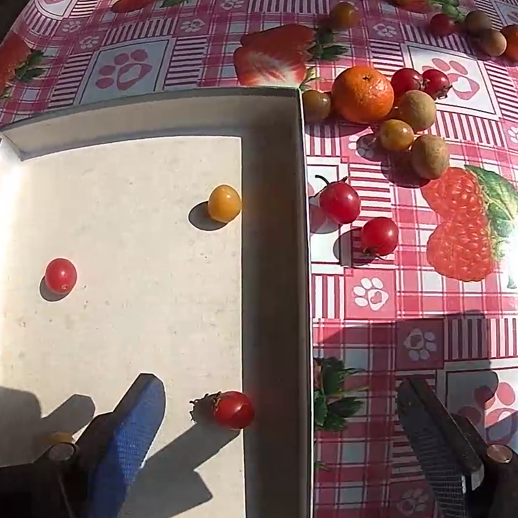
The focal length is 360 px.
Q: Sweeping the gripper from the image's left edge toward its right edge, which object does it meet first, the brownish fruit at (429,151) or the red stemmed tomato at (340,202)?
a. the red stemmed tomato
b. the brownish fruit
A: a.
Q: A tight bounding box around the brownish fruit at (429,151) must grow to also include the red cherry tomato at (59,274). Which side edge has to be pushed outward, the right or left one?
a. left
b. right
A: a.
Q: If the image were mirrored left-to-right, which side would the red stemmed tomato at (340,202) be on relative to the red cherry tomato at (59,274), right or left?
a. left
b. right
A: a.
